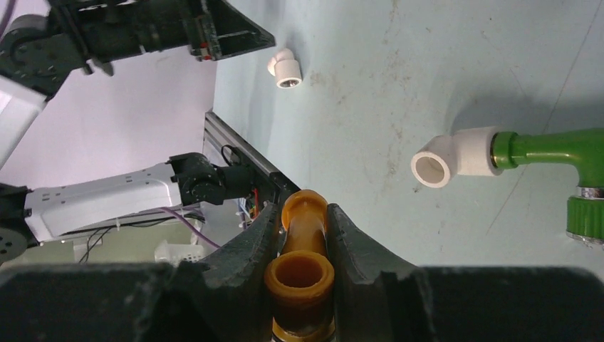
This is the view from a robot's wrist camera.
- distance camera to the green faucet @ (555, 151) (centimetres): 19.1
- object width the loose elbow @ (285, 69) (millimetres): 41
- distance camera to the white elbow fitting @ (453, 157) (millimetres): 231
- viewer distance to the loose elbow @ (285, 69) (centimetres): 44.1
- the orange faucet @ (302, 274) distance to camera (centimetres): 10.1
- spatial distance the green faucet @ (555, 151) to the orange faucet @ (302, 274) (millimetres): 189
